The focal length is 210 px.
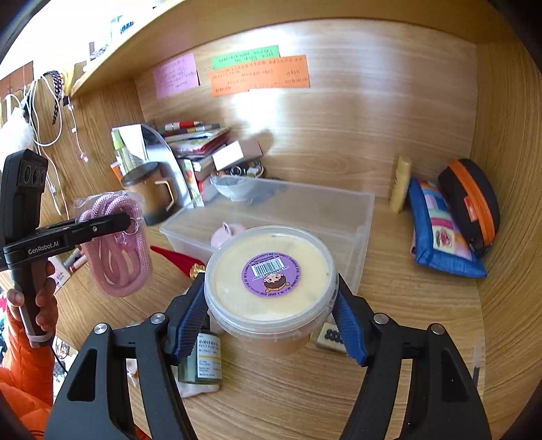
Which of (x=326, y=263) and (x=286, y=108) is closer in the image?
(x=326, y=263)

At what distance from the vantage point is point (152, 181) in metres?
0.360

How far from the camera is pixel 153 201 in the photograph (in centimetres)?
37.9

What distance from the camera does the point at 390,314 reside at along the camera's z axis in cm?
20.0

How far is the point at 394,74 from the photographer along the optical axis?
0.745 feet

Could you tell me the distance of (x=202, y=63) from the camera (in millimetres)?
330

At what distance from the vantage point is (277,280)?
97 millimetres

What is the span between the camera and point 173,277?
29.1 cm

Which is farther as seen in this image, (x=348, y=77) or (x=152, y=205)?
(x=152, y=205)

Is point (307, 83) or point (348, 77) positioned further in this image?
point (307, 83)

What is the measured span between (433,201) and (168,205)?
0.491 metres

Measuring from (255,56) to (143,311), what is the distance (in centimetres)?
46.5

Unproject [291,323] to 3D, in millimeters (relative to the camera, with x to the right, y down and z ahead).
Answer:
(9, 39, 77)

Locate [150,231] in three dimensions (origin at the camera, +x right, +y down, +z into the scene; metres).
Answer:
(-0.247, 0.014, 0.393)

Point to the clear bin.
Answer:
[359, 217]

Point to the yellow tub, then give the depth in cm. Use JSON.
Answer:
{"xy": [271, 281], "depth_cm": 9.7}

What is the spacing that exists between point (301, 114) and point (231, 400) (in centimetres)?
43.9

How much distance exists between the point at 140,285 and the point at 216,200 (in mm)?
274

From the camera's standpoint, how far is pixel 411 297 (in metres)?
0.209
